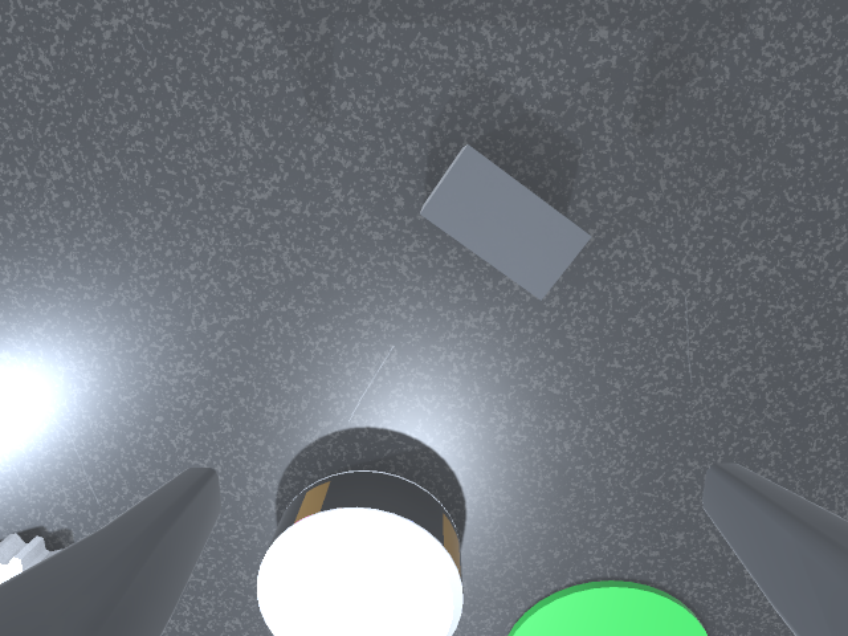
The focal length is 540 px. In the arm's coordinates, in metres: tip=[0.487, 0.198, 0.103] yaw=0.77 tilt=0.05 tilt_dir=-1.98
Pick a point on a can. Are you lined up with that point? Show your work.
Can: at (362, 561)
Spot straight below the gripper: (452, 327)
Error right in the picture ≈ -0.034 m
Error up in the picture ≈ -0.085 m
Picture right, in the arm's axes = (cos(yaw), sin(yaw)) = (cos(0.77), sin(0.77)) = (0.718, 0.696)
Picture up, in the arm's axes = (-sin(yaw), cos(yaw)) = (-0.696, 0.718)
Move = error right × picture right + error up × picture up = -0.034 × (0.718, 0.696) + (-0.085) × (-0.696, 0.718) = (0.035, -0.085) m
New position = tip + move = (0.487, 0.198) + (0.035, -0.085) = (0.522, 0.113) m
Length of the move = √(0.035² + (-0.085)²) = 0.092 m
Lined up (within 0.02 m)? 0.092 ≥ 0.02, so no
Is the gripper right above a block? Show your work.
Block: at (504, 223)
Spot straight below the gripper: (452, 327)
Error right in the picture ≈ 0.016 m
Error up in the picture ≈ 0.046 m
Picture right, in the arm's axes = (cos(yaw), sin(yaw)) = (cos(0.77), sin(0.77)) = (0.718, 0.696)
Picture up, in the arm's axes = (-sin(yaw), cos(yaw)) = (-0.696, 0.718)
Move = error right × picture right + error up × picture up = 0.016 × (0.718, 0.696) + 0.046 × (-0.696, 0.718) = (-0.021, 0.044) m
New position = tip + move = (0.487, 0.198) + (-0.021, 0.044) = (0.466, 0.242) m
Length of the move = √((-0.021)² + 0.044²) = 0.049 m
Lined up (within 0.02 m)? 0.049 ≥ 0.02, so no
